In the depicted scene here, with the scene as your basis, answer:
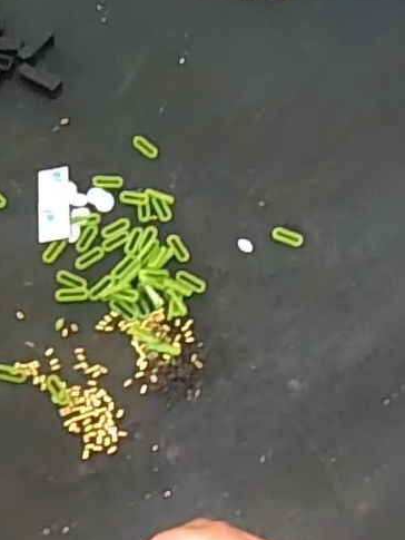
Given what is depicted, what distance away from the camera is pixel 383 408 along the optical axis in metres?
0.387

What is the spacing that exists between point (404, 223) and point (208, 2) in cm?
22.0

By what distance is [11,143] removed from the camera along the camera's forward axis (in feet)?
1.395

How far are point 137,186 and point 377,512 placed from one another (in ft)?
0.769

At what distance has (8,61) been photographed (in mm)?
441

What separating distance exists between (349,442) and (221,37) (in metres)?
0.292

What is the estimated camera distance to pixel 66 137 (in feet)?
1.413

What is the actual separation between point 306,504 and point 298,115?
0.817ft

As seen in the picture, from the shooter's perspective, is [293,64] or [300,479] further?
[293,64]

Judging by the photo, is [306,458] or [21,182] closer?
[306,458]

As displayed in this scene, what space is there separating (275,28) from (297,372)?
0.844 ft

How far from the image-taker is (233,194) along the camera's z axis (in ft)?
1.413

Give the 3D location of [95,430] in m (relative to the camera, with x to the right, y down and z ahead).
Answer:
(-0.059, 0.087, 0.362)

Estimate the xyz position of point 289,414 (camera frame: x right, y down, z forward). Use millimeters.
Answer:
(48, 81, 377)

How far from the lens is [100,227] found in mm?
409

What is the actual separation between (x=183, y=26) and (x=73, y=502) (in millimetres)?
332

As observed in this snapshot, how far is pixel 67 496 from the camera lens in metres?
0.349

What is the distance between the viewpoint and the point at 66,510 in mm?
347

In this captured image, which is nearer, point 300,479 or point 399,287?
point 300,479

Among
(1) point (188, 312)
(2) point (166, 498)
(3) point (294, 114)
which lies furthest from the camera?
(3) point (294, 114)

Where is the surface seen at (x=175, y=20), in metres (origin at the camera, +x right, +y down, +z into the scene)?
(-0.020, -0.185, 0.479)

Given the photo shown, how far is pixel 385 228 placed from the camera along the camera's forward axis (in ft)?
1.407

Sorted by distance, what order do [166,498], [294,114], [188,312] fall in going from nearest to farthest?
[166,498] < [188,312] < [294,114]
